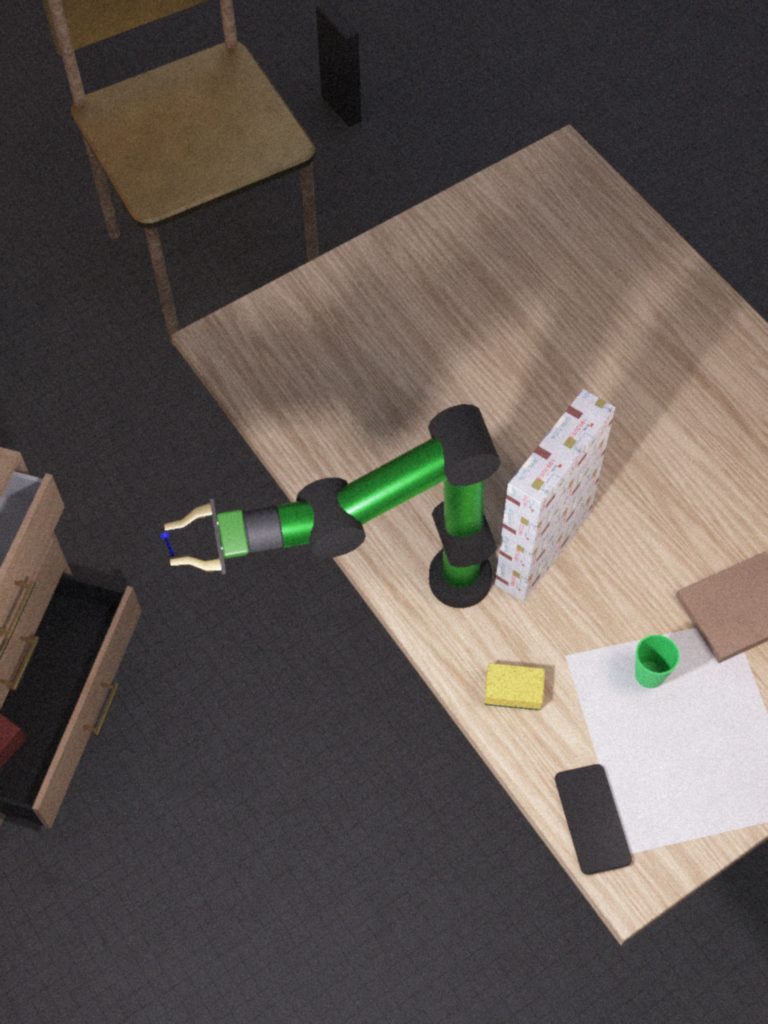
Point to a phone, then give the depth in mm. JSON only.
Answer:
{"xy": [592, 819], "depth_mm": 2134}

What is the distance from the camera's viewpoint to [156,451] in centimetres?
341.3

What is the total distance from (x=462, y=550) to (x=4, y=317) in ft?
6.143

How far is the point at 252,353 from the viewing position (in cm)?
255.6

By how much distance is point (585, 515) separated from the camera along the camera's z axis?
2366 mm

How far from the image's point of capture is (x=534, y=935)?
286.2 cm

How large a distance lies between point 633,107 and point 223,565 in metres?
2.444

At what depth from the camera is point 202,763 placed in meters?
3.040

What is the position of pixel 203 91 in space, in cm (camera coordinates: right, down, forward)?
(-41.1, -95.9, 334.4)

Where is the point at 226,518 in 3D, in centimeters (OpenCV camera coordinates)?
(-21.0, 0.9, 195.4)

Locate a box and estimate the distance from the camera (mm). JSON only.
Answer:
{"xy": [552, 494], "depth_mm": 2072}

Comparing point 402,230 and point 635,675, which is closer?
point 635,675

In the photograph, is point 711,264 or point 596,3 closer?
point 711,264

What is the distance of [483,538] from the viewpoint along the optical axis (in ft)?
7.038

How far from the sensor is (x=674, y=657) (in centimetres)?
220.0

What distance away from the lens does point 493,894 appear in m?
2.902

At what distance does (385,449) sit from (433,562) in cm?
24.6

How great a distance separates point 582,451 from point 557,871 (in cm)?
115.9

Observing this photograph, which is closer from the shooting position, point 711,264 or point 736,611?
point 736,611
